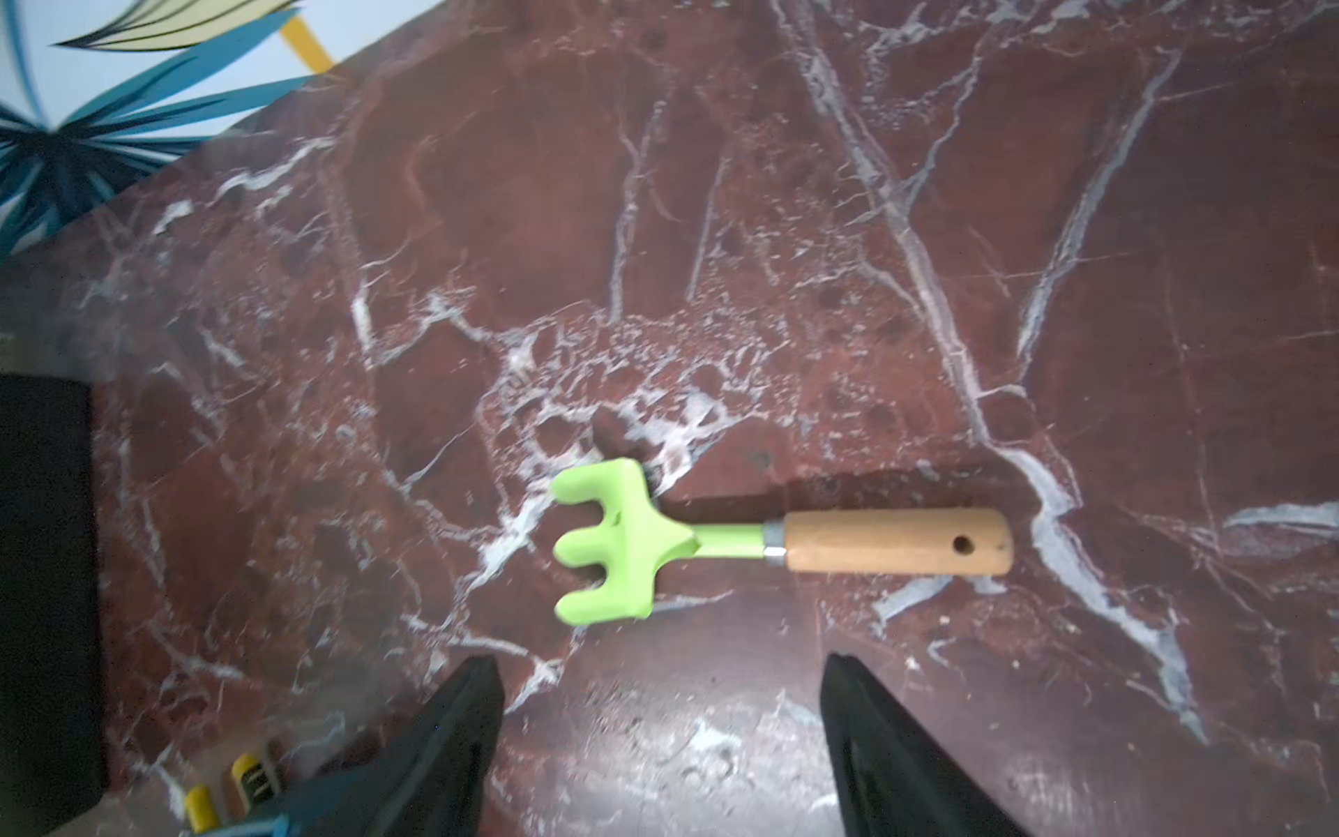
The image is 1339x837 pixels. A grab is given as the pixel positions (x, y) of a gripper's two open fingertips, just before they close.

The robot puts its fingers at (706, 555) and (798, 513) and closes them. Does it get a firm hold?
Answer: No

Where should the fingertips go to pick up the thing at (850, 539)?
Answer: [[741, 496], [757, 582]]

